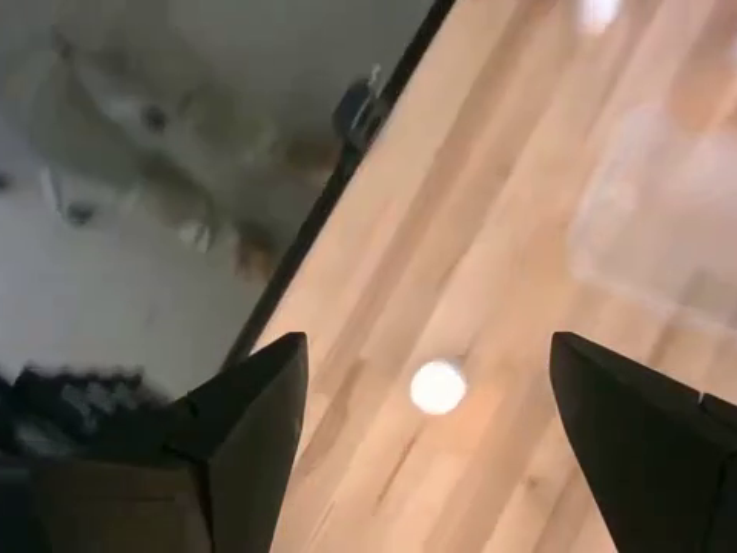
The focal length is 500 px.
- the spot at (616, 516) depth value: 7.9 centimetres.
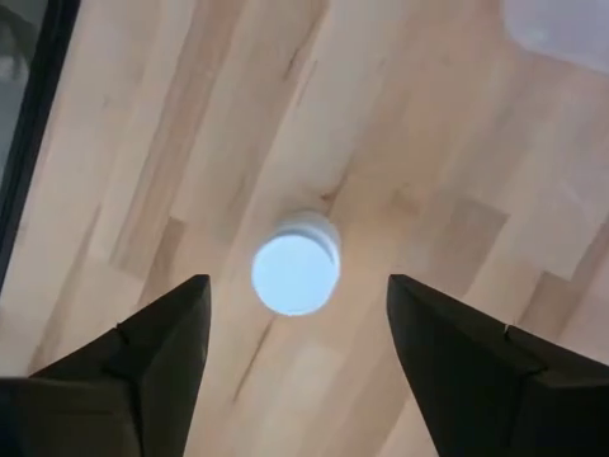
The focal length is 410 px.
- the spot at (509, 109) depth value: 22.4 centimetres.
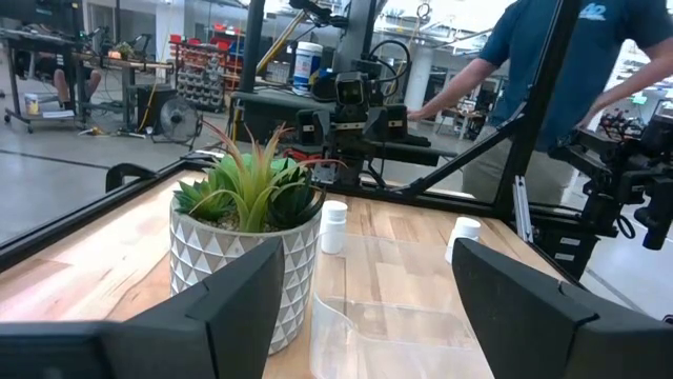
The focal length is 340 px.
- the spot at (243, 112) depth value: 115.9 centimetres.
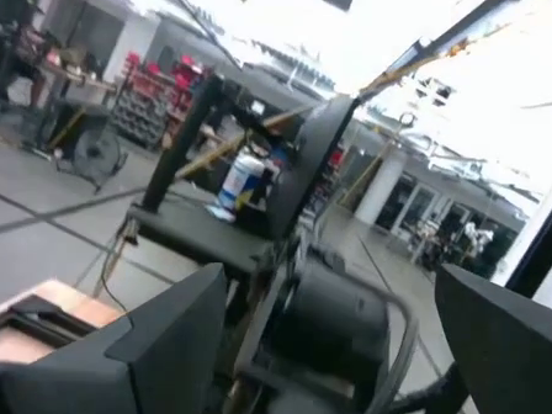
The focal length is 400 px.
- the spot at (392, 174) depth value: 474.3 centimetres.
